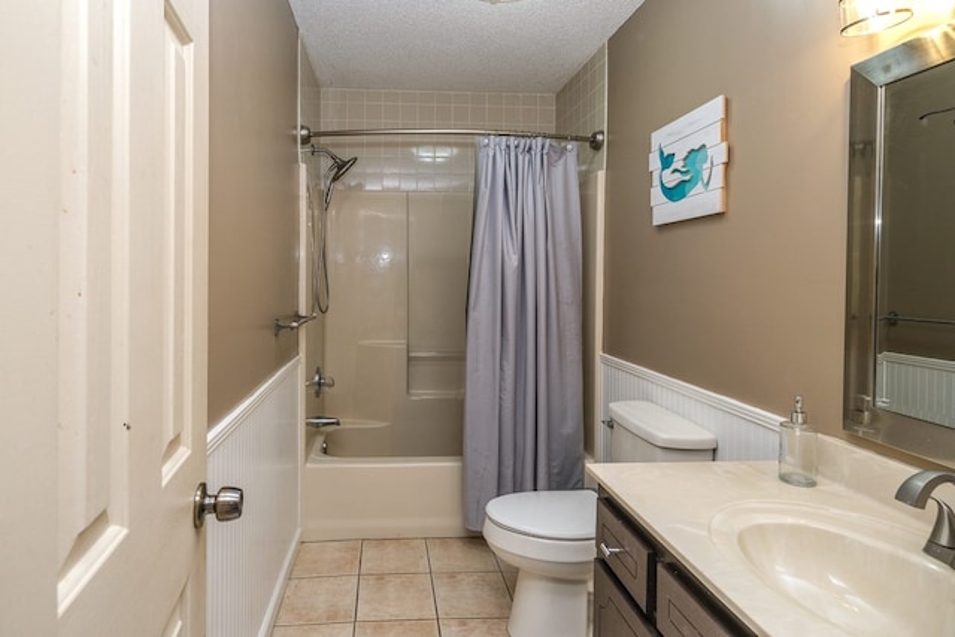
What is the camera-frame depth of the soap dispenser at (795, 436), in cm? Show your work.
Opposite edges: (797, 396), (797, 486)
True span across the view ~ 19.3 cm
Span in pixels = 486 - 396 = 90 px
Focal length ~ 590 px
Depth = focal length * true span / span in pixels = 590 * 19.3 / 90 = 126.5 cm
